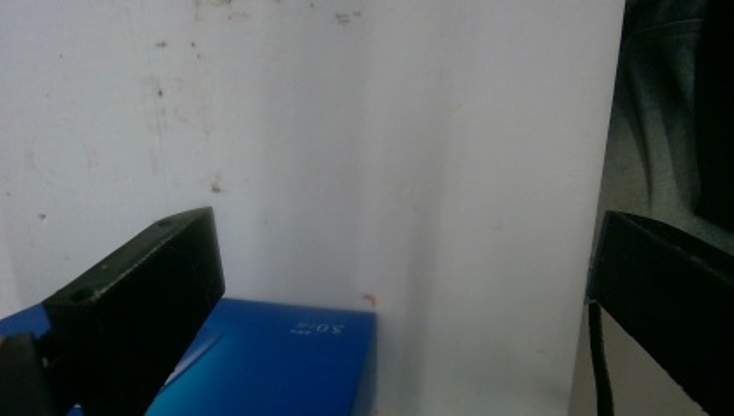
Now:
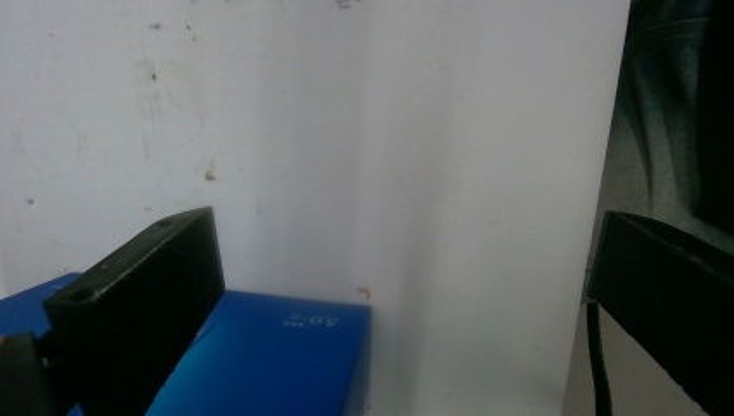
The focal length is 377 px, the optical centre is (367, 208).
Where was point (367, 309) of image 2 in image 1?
[373, 316]
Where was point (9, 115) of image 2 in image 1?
[21, 134]
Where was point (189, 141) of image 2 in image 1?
[195, 154]
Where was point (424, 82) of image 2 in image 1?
[423, 91]
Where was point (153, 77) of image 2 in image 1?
[159, 93]
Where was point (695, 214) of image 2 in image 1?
[695, 212]
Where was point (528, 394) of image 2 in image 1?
[534, 396]
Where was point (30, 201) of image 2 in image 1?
[42, 216]
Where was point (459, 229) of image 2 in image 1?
[461, 234]
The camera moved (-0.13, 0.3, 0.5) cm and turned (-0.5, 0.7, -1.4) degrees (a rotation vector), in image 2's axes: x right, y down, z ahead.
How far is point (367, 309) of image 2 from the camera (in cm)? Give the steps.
In image 1: (373, 316)
Lens distortion: small
Corrected for the turn = (373, 316) rotated by (0.5, -0.7, 1.4) degrees = (366, 312)
Shift in y = 312 - 309 = 3 px, too small to triangulate
Depth by eye ~ 26.7 cm
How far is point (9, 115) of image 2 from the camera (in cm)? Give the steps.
In image 1: (21, 134)
Lens distortion: small
Corrected for the turn = (21, 134) rotated by (0.5, -0.7, 1.4) degrees = (14, 121)
Shift in y = 121 - 115 = 6 px, too small to triangulate
Depth by eye ~ 27.6 cm
